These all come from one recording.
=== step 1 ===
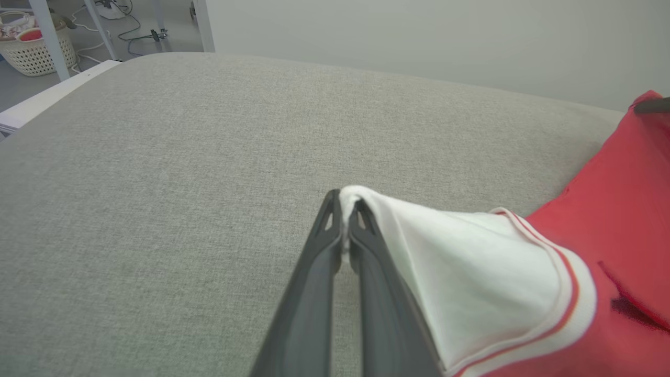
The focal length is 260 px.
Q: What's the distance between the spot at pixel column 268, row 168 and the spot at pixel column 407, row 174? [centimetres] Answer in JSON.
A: {"value_cm": 11.9}
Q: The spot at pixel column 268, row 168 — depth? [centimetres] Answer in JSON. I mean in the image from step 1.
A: {"value_cm": 21.1}
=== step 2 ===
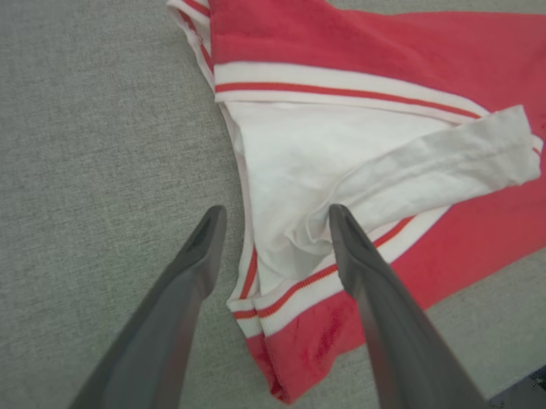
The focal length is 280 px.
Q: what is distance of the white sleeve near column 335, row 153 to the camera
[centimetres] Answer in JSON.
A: {"value_cm": 12.4}
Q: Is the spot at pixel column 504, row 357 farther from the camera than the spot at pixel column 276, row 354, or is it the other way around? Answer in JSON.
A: {"value": "spot at pixel column 504, row 357"}
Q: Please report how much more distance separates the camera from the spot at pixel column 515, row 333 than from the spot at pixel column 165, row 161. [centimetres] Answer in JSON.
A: {"value_cm": 2.3}
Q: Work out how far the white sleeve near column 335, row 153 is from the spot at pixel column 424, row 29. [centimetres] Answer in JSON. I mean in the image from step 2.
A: {"value_cm": 10.2}
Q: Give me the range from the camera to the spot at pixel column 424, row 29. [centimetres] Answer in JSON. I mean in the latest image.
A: {"value_cm": 15.4}
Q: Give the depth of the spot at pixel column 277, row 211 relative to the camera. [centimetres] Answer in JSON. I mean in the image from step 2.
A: {"value_cm": 11.9}
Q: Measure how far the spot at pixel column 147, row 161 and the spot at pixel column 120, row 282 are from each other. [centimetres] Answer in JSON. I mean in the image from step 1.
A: {"value_cm": 10.2}
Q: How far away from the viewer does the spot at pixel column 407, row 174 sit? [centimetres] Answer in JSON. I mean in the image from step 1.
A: {"value_cm": 22.2}
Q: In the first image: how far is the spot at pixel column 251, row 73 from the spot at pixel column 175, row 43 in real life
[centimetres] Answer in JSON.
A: {"value_cm": 130.6}
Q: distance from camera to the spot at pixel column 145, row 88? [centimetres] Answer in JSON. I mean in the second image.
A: {"value_cm": 13.4}
